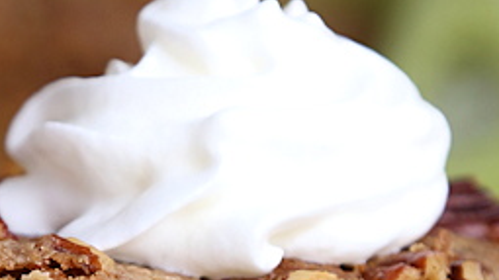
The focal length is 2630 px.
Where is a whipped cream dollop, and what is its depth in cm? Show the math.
Pixel: (231, 143)
Edges: (8, 151), (447, 136)
Size in pixels = √((447 - 8)² + (151 - 136)²) = 439 px
Actual size ≈ 4.6 cm
Depth = focal length × actual size / size in pixels = 2630 × 4.6 / 439 = 27.6 cm
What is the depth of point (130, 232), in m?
0.268
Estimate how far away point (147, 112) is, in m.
0.276
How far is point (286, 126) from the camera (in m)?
0.275
